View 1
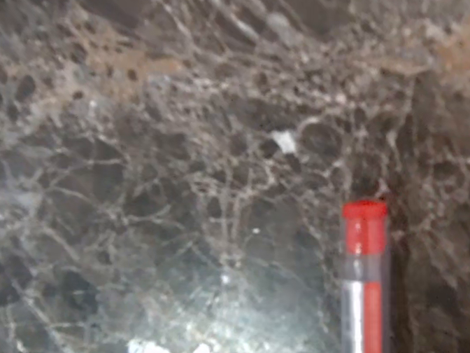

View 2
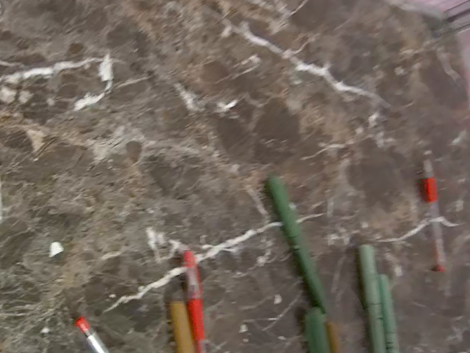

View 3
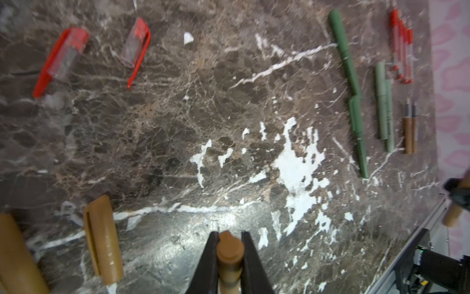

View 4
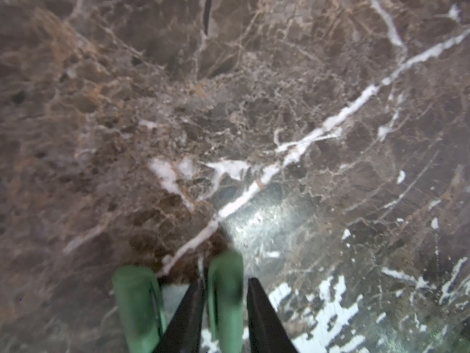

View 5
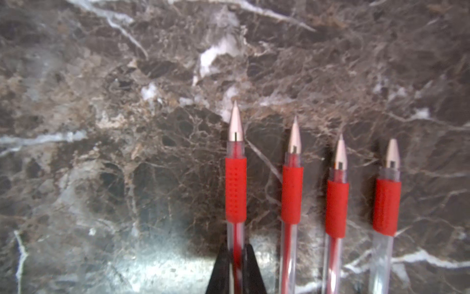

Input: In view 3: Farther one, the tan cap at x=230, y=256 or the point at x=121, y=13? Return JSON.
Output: {"value": "point at x=121, y=13"}
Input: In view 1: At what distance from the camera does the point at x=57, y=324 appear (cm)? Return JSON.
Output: {"value_cm": 11.6}
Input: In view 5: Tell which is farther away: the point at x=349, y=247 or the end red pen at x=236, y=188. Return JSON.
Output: {"value": "point at x=349, y=247"}
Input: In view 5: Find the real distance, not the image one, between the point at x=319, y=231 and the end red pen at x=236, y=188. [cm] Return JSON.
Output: {"value_cm": 6.3}
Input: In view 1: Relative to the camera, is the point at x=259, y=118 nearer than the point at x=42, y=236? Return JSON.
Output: {"value": true}
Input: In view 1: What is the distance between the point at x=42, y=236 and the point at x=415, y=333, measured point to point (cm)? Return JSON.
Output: {"value_cm": 8.1}
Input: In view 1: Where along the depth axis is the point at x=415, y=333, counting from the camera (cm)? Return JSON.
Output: {"value_cm": 8.3}
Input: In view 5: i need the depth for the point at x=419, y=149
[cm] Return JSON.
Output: {"value_cm": 10.1}
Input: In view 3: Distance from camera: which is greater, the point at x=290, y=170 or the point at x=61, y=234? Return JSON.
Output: {"value": "point at x=290, y=170"}
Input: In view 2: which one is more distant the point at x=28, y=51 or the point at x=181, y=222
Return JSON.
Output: {"value": "point at x=181, y=222"}
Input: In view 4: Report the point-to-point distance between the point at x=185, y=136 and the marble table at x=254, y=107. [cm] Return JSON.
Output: {"value_cm": 3.4}
